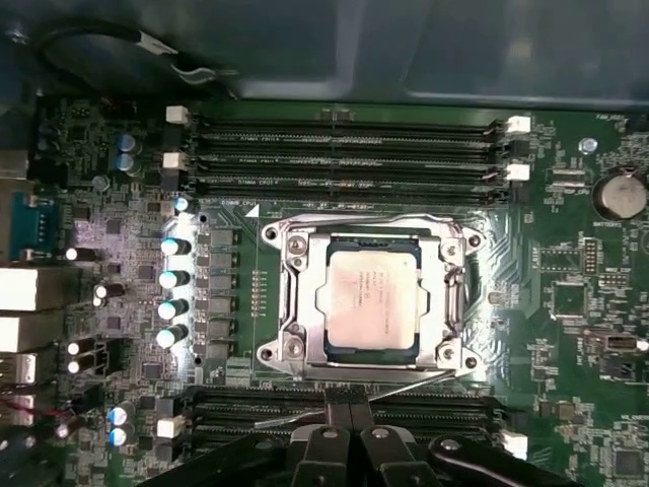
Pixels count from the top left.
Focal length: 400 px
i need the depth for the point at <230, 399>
~0.183 m.

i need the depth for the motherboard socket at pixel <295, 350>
~0.181 m.

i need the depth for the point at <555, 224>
~0.186 m.

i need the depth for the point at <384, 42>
~0.140 m.

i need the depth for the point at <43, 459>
~0.184 m.

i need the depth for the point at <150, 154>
~0.189 m.

